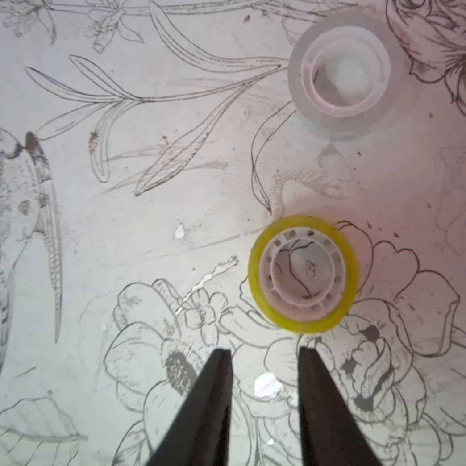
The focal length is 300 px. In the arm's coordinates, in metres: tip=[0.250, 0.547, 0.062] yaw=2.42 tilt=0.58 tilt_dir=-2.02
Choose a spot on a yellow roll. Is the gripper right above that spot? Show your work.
Yellow roll: pixel (302, 325)
Going straight down, the gripper lands at: (282, 323)
Error right in the image ~ 0.010 m
Error up in the image ~ 0.005 m
Image right, in the arm's axes = (cos(yaw), sin(yaw)) = (cos(2.42), sin(2.42)) = (-0.751, 0.661)
Image up, in the arm's axes = (-sin(yaw), cos(yaw)) = (-0.661, -0.751)
Move = error right * image right + error up * image up = 0.010 * (-0.751, 0.661) + 0.005 * (-0.661, -0.751) = (-0.011, 0.003) m
New position = tip + move = (0.250, 0.547) + (-0.011, 0.003) = (0.239, 0.550) m
Length of the move = sqrt((-0.011)**2 + 0.003**2) = 0.011 m
Lined up (within 0.02 m)? 0.011 < 0.02, so yes
